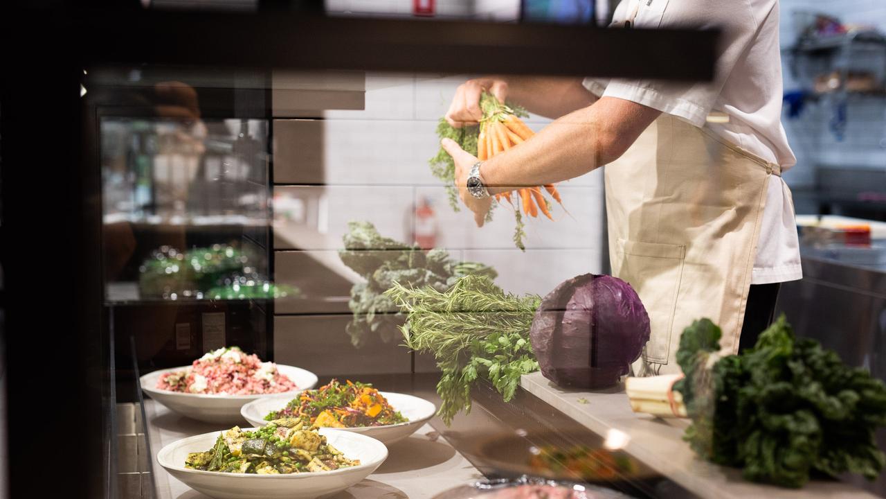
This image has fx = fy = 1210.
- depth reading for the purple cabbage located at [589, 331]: 1.8 m
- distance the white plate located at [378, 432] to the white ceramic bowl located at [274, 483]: 0.2 m
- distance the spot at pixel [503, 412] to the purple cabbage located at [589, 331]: 0.2 m
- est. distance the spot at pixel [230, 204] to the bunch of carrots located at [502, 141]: 0.4 m
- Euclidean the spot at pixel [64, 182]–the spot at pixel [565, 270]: 0.8 m
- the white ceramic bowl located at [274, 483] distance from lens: 1.8 m
